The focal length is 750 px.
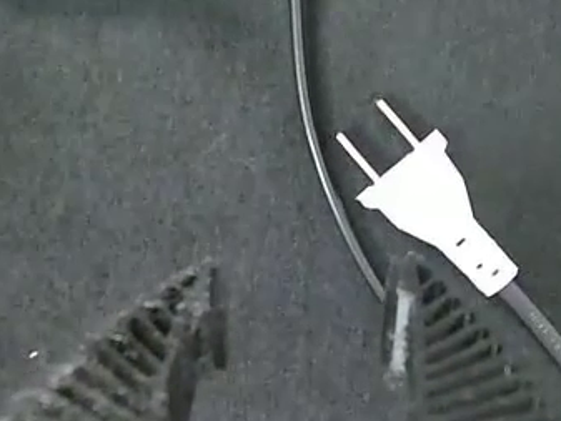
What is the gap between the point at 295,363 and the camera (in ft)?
0.63

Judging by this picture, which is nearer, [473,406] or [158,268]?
[473,406]

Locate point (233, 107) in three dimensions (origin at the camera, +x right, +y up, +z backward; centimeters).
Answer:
(-1.2, 2.6, -18.7)

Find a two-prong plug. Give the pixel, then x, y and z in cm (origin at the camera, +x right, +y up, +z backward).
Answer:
(421, 195), at (3.4, 0.4, -18.0)

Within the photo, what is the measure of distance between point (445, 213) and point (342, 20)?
54mm

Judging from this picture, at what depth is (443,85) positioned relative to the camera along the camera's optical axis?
0.613 feet

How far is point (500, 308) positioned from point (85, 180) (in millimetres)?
109

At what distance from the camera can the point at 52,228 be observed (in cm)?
19.0

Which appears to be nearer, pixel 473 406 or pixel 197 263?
pixel 473 406

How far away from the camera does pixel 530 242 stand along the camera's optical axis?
0.19 m

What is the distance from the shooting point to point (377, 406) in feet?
0.63

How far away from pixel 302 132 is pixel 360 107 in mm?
16

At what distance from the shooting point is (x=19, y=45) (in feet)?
0.61

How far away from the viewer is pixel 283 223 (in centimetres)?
18.9

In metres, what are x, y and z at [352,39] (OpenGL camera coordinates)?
(0.018, 0.042, -0.186)

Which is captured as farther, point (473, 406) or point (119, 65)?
point (119, 65)

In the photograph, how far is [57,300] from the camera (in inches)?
7.52
